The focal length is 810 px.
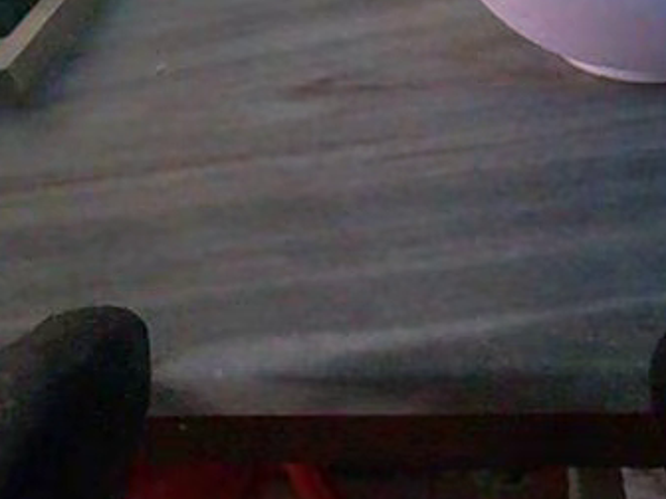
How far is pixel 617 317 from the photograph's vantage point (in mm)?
157

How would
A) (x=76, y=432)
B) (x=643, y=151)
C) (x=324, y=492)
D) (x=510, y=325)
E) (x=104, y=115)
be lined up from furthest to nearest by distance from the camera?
(x=324, y=492) > (x=104, y=115) > (x=643, y=151) > (x=510, y=325) > (x=76, y=432)

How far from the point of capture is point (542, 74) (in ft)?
0.761

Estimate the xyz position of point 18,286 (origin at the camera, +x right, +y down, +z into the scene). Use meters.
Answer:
(-0.075, 0.009, 0.195)

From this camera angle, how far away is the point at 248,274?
18.4 centimetres

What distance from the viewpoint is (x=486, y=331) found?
6.28 inches

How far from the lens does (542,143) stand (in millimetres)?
206

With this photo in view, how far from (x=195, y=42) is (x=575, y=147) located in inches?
5.70

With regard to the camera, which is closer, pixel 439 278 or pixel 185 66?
pixel 439 278

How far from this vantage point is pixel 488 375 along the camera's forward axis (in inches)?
5.98

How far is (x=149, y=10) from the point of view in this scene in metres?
0.316

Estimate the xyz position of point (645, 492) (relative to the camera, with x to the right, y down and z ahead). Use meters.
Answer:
(0.251, 0.195, 0.630)

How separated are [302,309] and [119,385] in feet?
0.269

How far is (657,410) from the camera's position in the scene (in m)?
0.101

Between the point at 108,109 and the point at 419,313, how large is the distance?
139mm

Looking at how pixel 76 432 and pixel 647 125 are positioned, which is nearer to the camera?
pixel 76 432

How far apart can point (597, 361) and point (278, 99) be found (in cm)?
13.3

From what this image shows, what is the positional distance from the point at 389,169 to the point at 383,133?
17mm

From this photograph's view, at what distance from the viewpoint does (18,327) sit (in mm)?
184

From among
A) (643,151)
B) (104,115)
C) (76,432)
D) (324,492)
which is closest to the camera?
(76,432)

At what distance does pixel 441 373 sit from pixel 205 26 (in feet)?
0.616

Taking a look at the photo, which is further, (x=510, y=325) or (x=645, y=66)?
(x=645, y=66)

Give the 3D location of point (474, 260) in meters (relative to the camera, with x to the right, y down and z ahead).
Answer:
(0.031, 0.002, 0.176)
